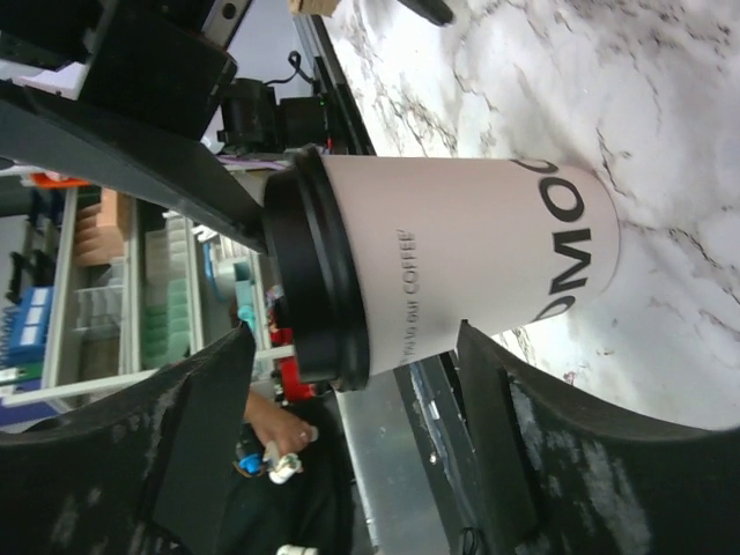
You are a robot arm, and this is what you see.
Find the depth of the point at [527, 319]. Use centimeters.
16.9 centimeters.

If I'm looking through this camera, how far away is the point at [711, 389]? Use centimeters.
14.3 centimeters.

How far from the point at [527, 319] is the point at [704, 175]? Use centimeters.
7.1 centimeters.

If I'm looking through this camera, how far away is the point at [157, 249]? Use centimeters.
266.7 centimeters.

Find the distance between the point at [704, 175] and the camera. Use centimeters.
13.5 centimeters.

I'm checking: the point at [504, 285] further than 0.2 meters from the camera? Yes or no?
No.

